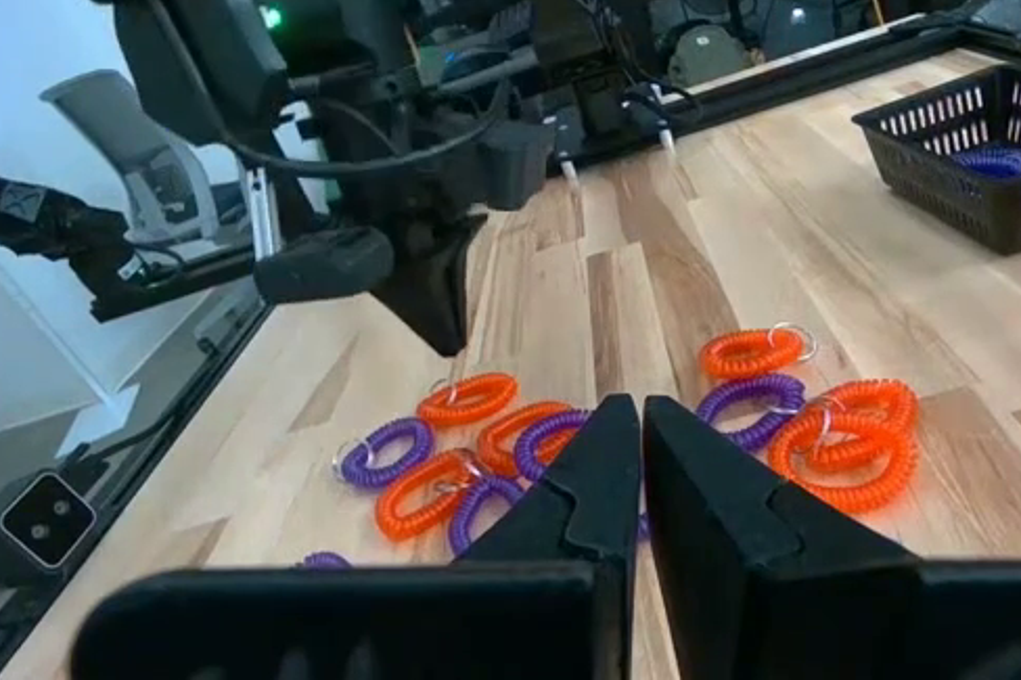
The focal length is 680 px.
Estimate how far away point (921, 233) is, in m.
0.413
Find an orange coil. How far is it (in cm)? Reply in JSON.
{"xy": [461, 404], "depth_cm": 40.8}
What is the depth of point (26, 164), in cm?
242.9
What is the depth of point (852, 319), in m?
0.362
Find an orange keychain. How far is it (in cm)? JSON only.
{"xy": [448, 469], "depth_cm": 35.8}
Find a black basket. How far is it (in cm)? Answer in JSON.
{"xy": [996, 107], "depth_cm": 45.8}
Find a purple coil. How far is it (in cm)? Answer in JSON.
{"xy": [369, 478], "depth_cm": 36.7}
